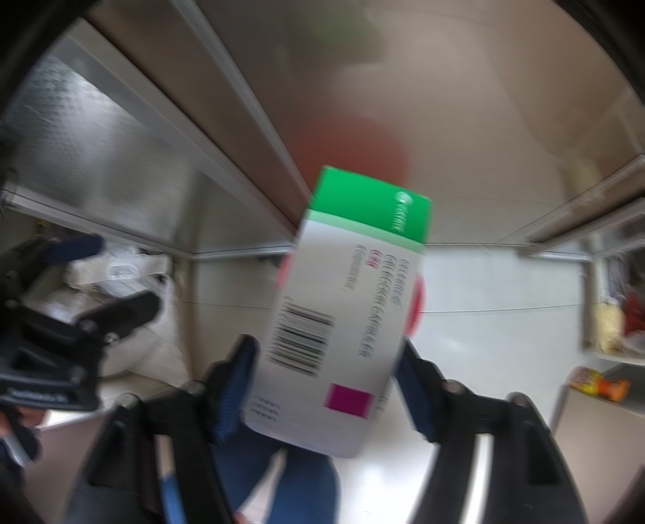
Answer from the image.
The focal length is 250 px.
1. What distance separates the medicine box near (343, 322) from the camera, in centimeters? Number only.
8.7
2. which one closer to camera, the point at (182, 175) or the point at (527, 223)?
point at (182, 175)
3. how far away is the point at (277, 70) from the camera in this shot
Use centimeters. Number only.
10.1
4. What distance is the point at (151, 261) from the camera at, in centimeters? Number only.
43.7
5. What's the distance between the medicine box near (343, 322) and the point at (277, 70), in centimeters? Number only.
13.6
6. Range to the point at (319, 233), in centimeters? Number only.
9.6
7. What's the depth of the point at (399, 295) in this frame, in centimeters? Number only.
8.9
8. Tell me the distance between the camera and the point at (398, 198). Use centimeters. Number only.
9.9
